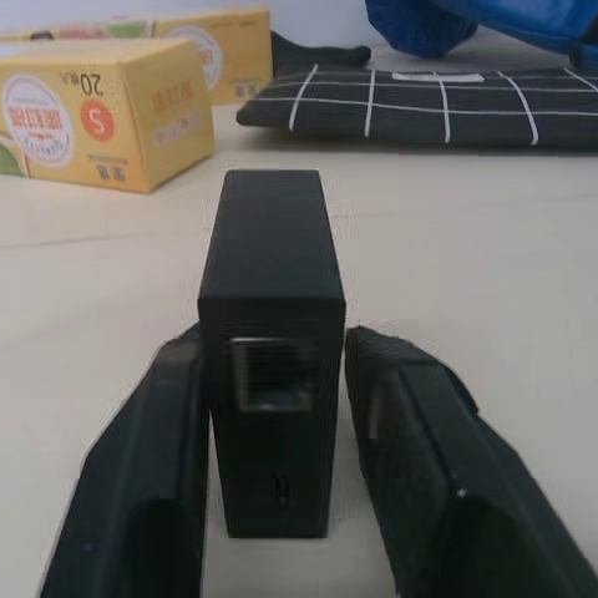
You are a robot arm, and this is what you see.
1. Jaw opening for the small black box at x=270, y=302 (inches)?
Approximately 0.8 inches.
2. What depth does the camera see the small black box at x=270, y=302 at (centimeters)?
Roughly 7.4 centimeters from the viewpoint.
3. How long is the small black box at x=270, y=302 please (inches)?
Approximately 3.2 inches.
